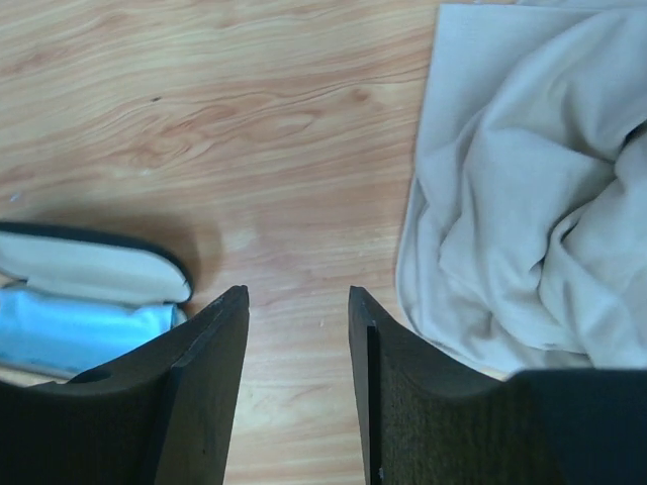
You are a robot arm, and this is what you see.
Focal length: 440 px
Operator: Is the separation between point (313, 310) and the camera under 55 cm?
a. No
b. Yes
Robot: b
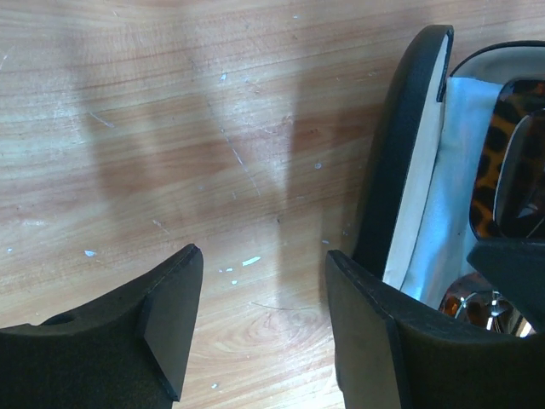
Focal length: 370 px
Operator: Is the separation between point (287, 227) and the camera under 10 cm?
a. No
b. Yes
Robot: a
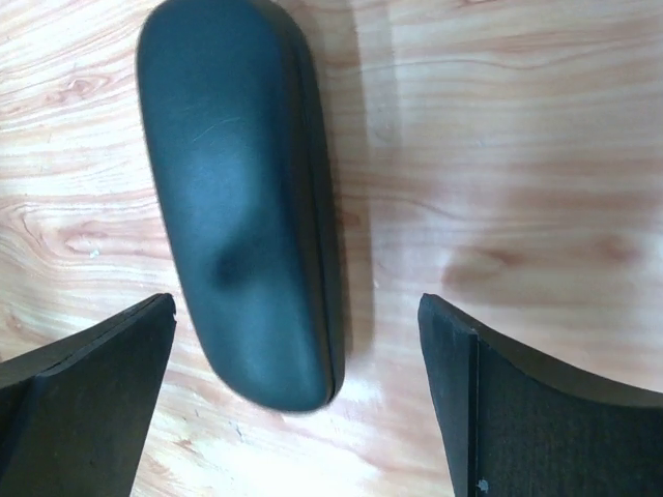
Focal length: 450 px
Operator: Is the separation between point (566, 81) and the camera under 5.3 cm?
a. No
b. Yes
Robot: a
